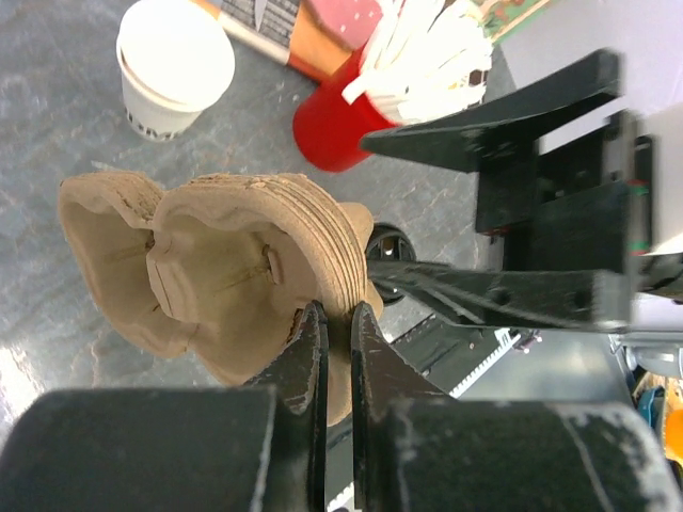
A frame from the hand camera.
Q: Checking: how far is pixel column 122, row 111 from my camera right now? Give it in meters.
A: 0.431 m
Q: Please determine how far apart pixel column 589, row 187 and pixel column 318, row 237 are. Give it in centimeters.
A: 14.2 cm
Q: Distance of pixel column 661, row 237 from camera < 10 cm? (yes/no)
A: No
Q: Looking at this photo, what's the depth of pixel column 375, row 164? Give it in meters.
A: 0.602 m
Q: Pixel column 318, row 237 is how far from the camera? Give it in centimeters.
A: 13.1 cm
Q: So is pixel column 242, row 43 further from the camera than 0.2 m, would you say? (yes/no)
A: Yes
